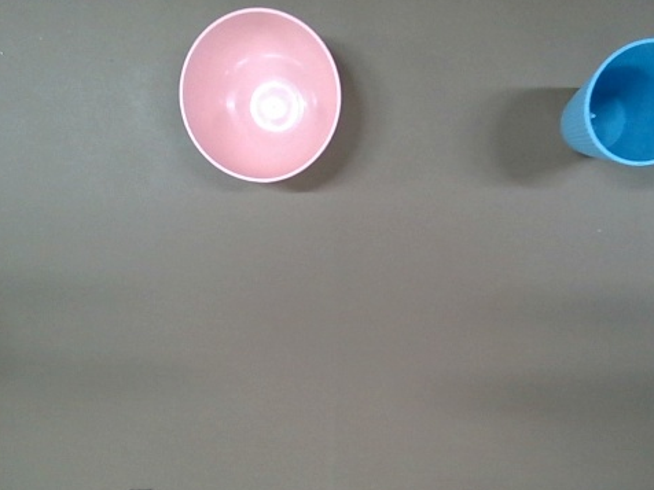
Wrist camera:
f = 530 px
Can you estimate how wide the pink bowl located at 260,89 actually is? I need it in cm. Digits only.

13.4

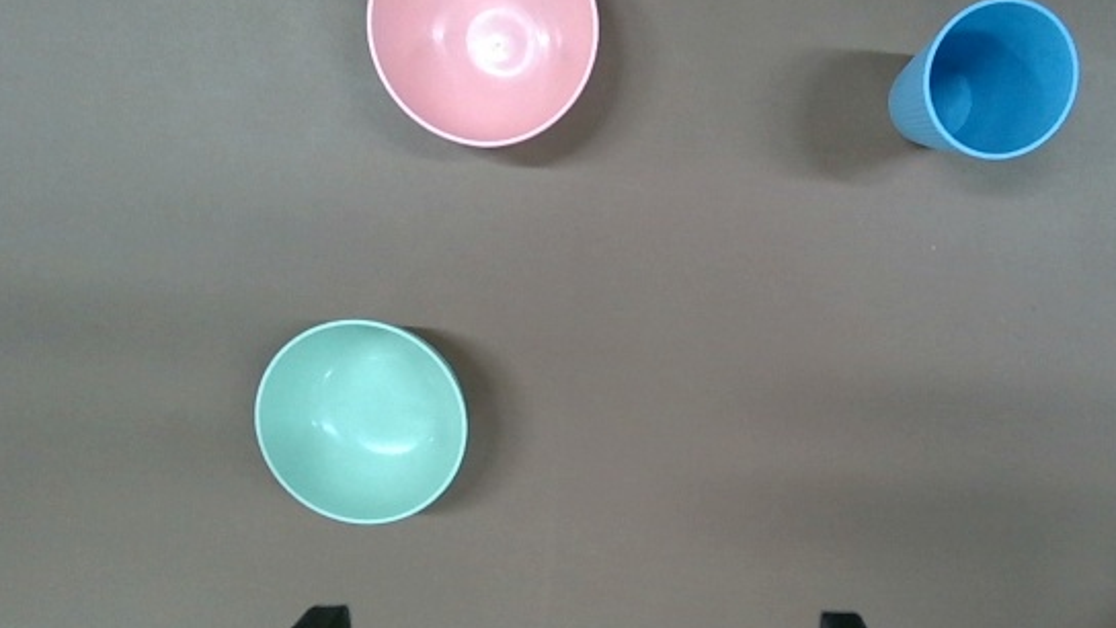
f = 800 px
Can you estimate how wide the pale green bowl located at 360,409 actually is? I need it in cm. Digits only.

13.3

